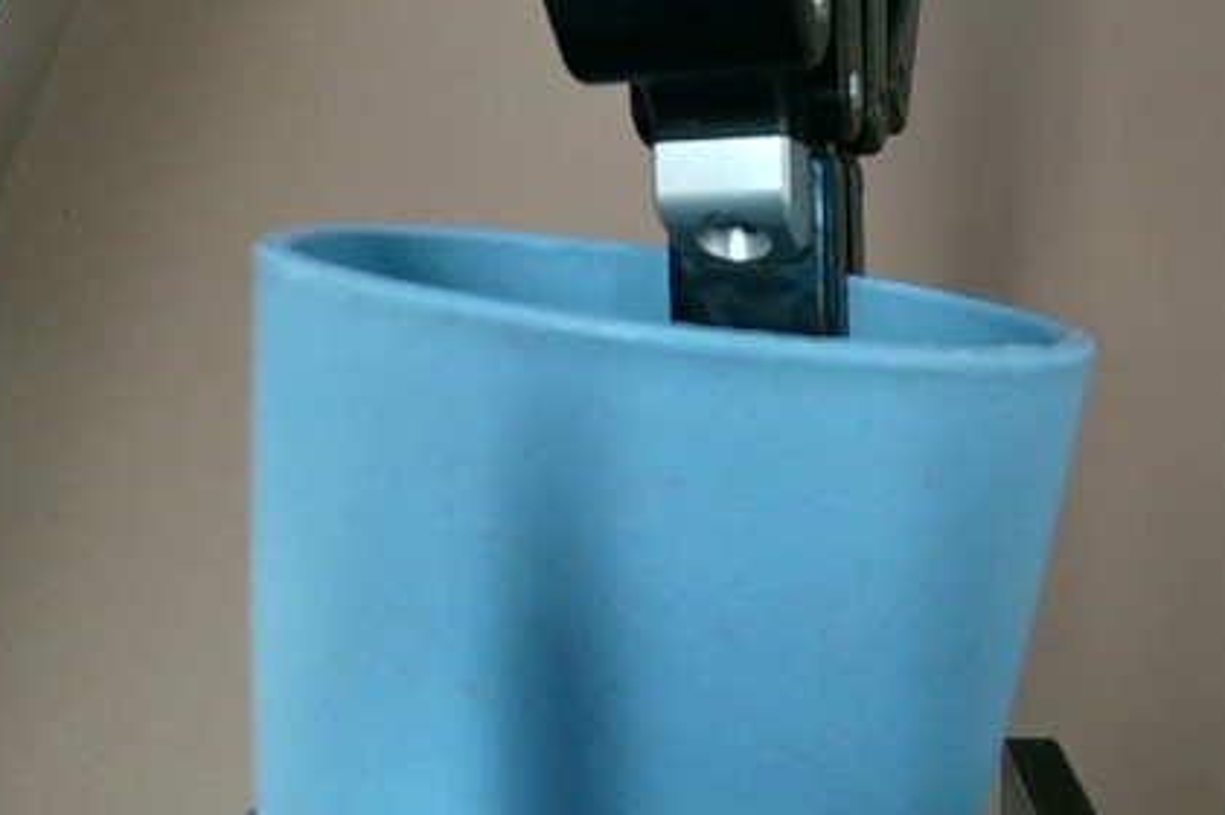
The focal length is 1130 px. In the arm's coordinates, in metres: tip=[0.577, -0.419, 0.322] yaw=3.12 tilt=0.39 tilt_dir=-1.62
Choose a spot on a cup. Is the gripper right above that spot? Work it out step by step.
Cup: pixel (656, 647)
Where the gripper would land: (694, 765)
Gap right in the image ~ 0.001 m
Gap up in the image ~ 0.014 m
Image right, in the arm's axes = (cos(yaw), sin(yaw)) = (cos(3.12), sin(3.12)) = (-1.000, 0.022)
Image up, in the arm's axes = (-sin(yaw), cos(yaw)) = (-0.022, -1.000)
Move = gap right * image right + gap up * image up = 0.001 * (-1.000, 0.022) + 0.014 * (-0.022, -1.000) = (-0.001, -0.014) m
New position = tip + move = (0.577, -0.419) + (-0.001, -0.014) = (0.576, -0.433) m
Length of the move = sqrt((-0.001)**2 + (-0.014)**2) = 0.014 m
Lined up (within 0.02 m)? 0.014 < 0.02, so yes
